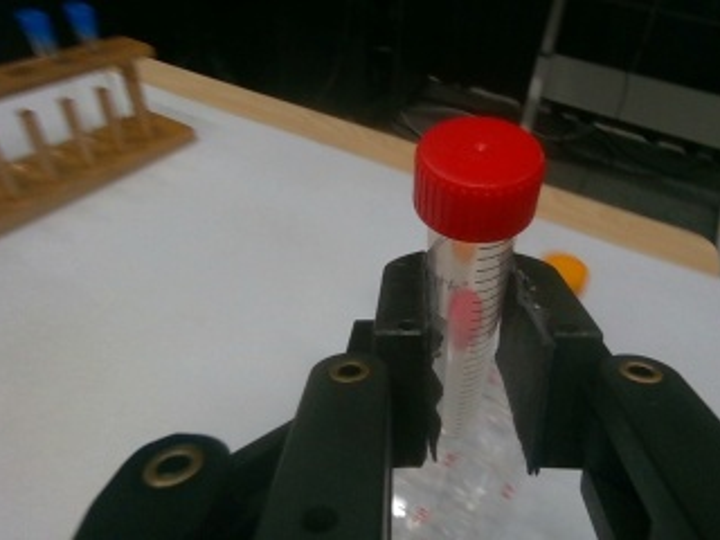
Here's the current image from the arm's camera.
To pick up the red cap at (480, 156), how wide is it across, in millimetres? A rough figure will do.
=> 18 millimeters
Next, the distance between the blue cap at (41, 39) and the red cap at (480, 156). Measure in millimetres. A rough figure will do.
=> 452 millimeters
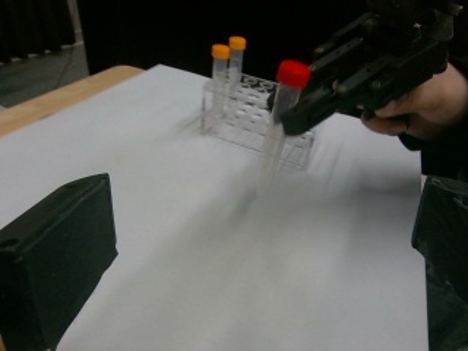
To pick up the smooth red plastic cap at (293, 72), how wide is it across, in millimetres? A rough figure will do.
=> 21 millimeters
